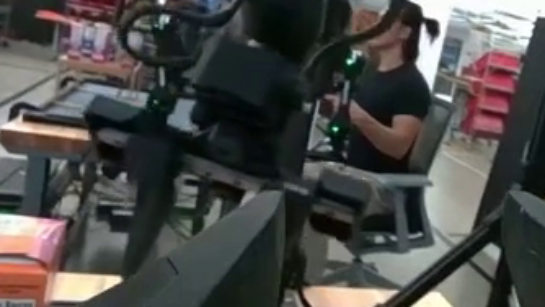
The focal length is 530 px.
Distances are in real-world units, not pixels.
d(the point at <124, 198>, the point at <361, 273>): 131.0 cm
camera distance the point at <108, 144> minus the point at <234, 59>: 6.7 cm
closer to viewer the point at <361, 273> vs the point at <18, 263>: The point at <18, 263>
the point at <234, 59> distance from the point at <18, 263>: 15.2 cm
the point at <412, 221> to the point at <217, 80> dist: 220.9 cm
